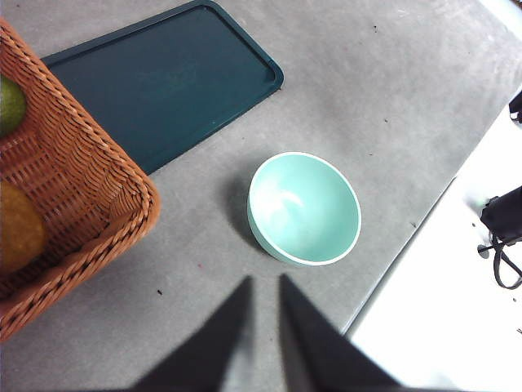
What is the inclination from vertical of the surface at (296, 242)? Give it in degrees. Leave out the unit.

69

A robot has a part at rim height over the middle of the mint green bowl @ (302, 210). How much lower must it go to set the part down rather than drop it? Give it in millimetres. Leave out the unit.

46

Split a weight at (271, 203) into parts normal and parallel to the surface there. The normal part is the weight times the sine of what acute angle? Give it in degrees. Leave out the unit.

87

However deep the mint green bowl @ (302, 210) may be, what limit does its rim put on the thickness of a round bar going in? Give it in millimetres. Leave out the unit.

115

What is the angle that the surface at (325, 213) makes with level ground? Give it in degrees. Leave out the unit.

58

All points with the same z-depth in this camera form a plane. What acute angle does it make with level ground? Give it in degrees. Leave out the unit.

32

